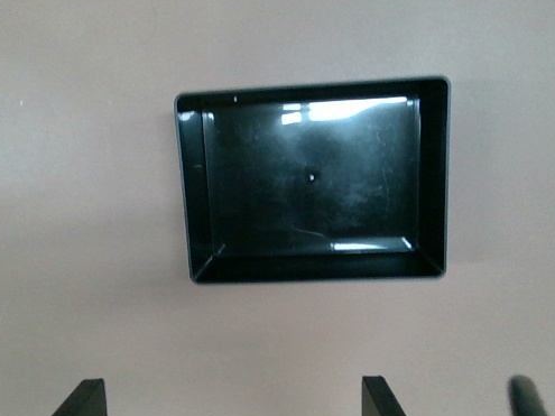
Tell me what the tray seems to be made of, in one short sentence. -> It seems to be made of smooth, shiny plastic.
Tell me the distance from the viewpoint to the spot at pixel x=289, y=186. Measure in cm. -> 63.4 cm
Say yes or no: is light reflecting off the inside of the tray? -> Yes, there are bright reflections.
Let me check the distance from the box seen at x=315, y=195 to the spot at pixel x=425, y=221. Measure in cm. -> 15.6 cm
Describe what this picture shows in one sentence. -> An empty black rectangular tray sits on a plain, pale pinkish-grey surface, with dark gripper parts showing along the bottom edge.
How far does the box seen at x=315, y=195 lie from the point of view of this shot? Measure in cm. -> 63.3 cm
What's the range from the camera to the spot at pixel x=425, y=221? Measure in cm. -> 60.2 cm
